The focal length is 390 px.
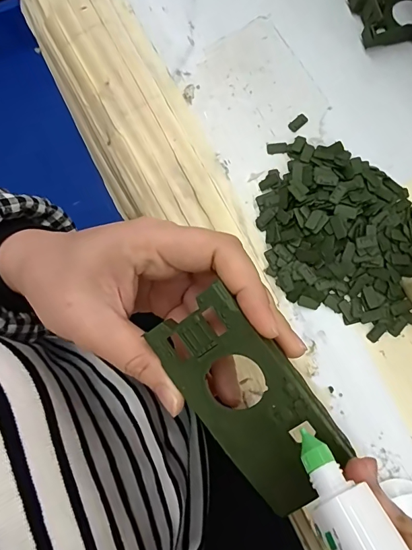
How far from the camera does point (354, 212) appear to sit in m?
0.231

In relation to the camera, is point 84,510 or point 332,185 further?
point 332,185

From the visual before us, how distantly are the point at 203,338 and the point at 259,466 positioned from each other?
0.064m

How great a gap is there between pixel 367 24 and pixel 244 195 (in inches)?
5.86

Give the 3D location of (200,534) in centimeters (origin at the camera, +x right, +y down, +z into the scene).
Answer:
(0.1, 24.4, 37.8)

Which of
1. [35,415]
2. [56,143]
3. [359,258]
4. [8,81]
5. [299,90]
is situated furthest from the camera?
[56,143]

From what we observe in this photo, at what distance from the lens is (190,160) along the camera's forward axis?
0.267 metres

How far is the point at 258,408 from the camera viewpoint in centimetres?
16.9

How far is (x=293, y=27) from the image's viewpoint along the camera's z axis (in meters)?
0.278

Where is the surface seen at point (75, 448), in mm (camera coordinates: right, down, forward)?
(-68, 95, 229)

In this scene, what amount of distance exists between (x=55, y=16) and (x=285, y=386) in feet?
1.010

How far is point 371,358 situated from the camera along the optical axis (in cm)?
23.8

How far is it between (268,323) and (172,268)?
0.172 feet

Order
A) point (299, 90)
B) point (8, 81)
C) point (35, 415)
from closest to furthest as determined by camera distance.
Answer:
point (35, 415), point (299, 90), point (8, 81)

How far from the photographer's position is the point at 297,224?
244 mm

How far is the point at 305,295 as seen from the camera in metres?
0.245

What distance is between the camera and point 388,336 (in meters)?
0.237

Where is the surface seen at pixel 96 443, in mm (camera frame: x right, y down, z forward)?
(-63, 103, 253)

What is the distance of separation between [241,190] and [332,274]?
85 mm

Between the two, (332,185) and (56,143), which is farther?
(56,143)

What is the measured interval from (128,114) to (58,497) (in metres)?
0.234

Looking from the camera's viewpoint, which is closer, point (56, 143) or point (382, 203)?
point (382, 203)

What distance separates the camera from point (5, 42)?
622mm
